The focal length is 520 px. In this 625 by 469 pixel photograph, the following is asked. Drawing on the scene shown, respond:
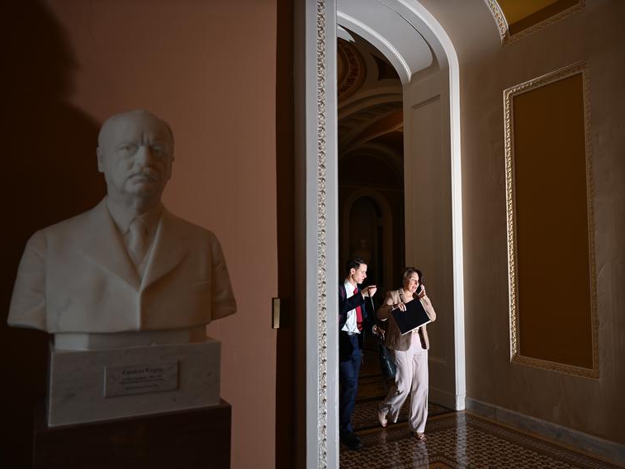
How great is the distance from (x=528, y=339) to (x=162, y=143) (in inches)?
162

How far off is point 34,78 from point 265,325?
4.63 feet

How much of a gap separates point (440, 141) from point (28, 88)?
437 cm

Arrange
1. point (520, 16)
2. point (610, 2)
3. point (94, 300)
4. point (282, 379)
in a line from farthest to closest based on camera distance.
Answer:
point (520, 16)
point (610, 2)
point (282, 379)
point (94, 300)

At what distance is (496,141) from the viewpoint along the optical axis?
5.08 m

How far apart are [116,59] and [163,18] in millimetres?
292

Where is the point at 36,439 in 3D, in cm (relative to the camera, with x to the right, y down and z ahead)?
(-76, 57, 147)

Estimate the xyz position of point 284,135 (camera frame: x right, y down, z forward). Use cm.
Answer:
(-14, -49, 260)

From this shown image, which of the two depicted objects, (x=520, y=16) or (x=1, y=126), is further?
(x=520, y=16)

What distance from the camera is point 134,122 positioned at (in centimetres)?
163

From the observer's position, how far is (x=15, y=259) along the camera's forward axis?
202 cm

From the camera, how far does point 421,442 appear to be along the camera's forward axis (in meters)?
4.39

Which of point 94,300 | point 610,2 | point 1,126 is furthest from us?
point 610,2

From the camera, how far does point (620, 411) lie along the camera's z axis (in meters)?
3.92

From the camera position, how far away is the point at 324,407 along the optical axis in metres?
2.52

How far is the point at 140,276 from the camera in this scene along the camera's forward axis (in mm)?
1666

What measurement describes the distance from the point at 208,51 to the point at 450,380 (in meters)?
4.22

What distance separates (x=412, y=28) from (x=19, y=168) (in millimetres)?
4463

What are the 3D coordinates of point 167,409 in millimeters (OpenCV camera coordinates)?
(-449, 544, 1633)

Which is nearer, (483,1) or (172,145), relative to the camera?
(172,145)

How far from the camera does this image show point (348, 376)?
14.1 ft

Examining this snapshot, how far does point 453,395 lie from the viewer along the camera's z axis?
5301 mm

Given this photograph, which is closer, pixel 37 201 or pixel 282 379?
pixel 37 201
